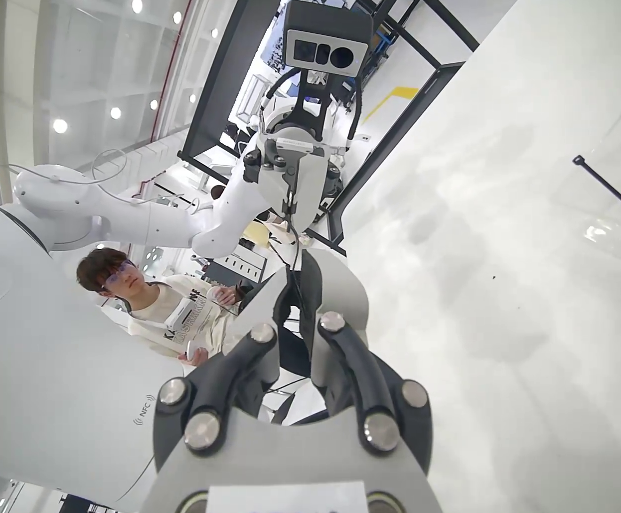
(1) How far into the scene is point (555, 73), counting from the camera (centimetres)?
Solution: about 21.4 centimetres
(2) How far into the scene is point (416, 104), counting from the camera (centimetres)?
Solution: about 84.6 centimetres
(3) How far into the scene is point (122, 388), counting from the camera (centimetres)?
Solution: about 29.9 centimetres
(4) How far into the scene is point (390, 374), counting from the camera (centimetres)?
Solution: about 7.6 centimetres
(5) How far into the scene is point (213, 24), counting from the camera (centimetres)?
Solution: about 275.9 centimetres
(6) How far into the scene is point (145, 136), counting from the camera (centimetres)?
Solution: about 306.3 centimetres
